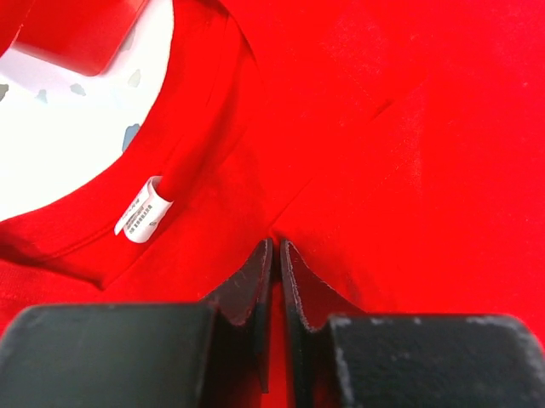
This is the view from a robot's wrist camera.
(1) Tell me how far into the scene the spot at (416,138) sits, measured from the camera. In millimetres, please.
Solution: approx. 140 mm
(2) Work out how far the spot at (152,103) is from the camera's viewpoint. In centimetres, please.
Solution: approx. 15.3 cm
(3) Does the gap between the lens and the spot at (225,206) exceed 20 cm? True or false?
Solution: false
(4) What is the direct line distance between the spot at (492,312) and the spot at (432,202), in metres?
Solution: approx. 0.055 m
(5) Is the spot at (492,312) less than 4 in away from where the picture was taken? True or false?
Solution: false
